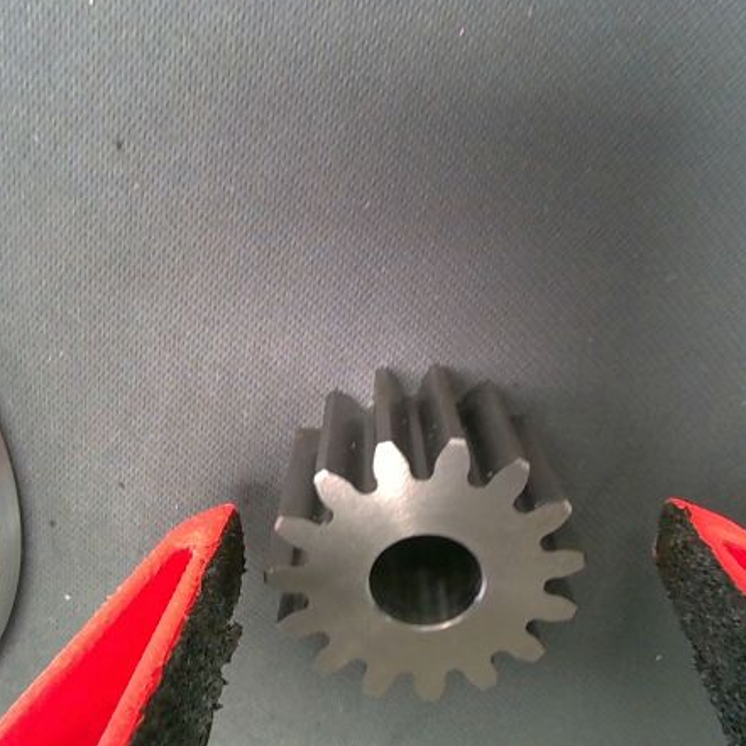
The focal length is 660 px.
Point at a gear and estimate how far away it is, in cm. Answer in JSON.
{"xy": [422, 503], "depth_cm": 7.9}
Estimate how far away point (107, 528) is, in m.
0.11
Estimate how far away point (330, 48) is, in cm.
8.4
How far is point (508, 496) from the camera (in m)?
0.08
